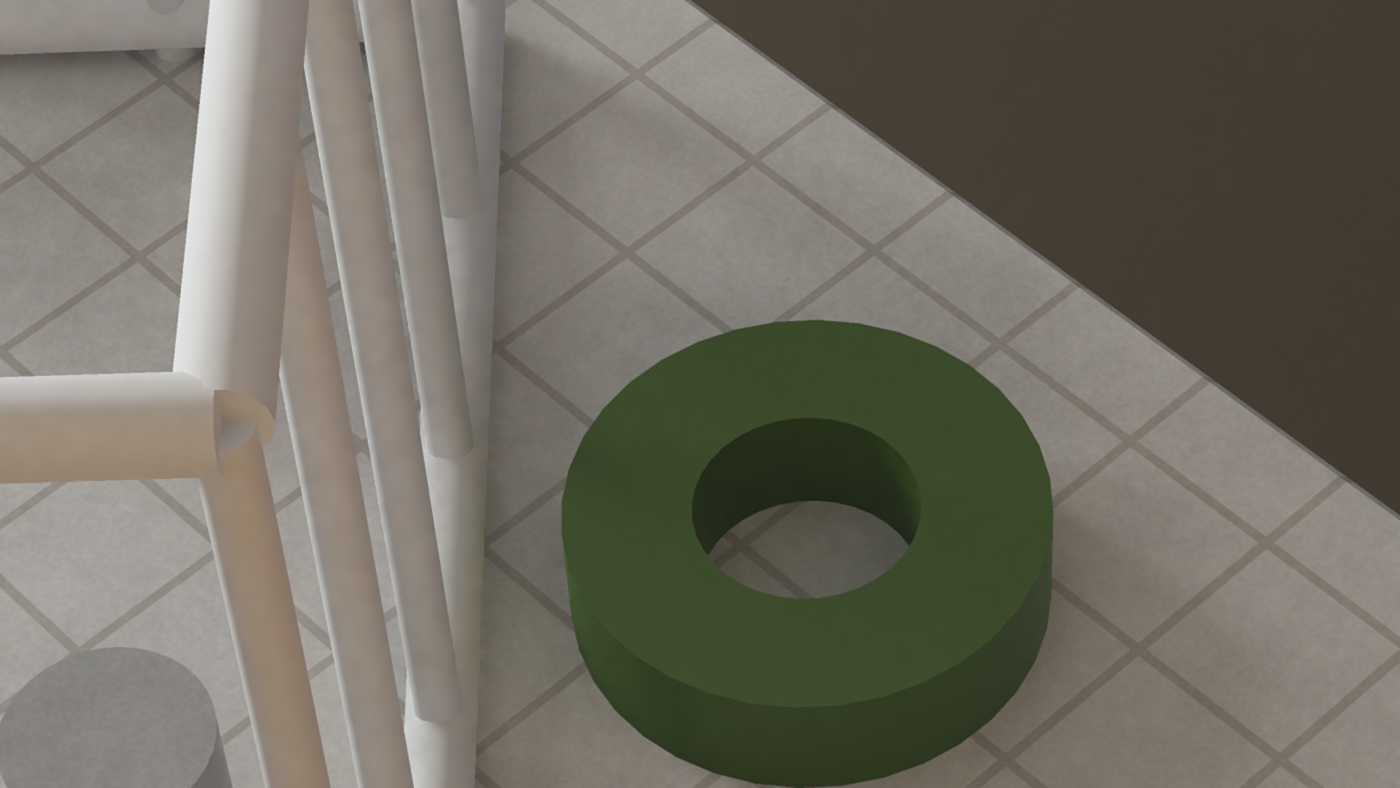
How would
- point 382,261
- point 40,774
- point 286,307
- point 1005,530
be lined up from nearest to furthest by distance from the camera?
point 286,307
point 382,261
point 40,774
point 1005,530

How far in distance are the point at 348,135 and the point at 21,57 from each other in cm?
20.4

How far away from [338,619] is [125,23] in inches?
8.28

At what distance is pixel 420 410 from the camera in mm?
647

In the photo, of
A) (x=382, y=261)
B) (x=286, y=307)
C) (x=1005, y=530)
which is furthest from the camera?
(x=1005, y=530)

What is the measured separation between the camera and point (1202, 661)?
24.05 inches

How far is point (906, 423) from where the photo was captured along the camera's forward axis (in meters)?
0.62

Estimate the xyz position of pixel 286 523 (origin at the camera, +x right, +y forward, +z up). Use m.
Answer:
(-0.060, 0.635, -0.019)

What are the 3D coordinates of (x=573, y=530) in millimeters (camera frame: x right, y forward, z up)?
(-18, 607, -19)

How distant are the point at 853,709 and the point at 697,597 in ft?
0.09

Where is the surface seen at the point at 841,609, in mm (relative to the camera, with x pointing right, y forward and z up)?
(19, 596, -29)

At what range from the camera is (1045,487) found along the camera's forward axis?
0.61 metres

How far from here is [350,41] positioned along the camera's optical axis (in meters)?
0.50

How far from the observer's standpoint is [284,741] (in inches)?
17.32

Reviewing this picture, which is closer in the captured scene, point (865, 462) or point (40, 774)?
point (40, 774)

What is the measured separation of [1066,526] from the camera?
0.63m

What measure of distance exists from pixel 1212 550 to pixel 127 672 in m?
0.16

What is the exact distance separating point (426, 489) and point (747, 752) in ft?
0.21

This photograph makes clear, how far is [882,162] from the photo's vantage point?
674 millimetres

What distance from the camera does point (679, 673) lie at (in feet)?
1.94

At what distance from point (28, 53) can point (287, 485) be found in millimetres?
99

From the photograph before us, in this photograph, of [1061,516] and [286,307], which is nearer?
[286,307]
